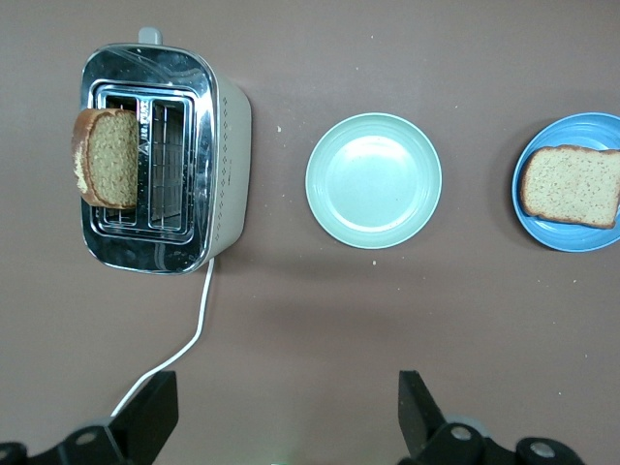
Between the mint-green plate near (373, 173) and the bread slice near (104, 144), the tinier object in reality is the bread slice.
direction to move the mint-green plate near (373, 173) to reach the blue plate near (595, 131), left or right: right
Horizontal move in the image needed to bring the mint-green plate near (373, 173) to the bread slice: left.
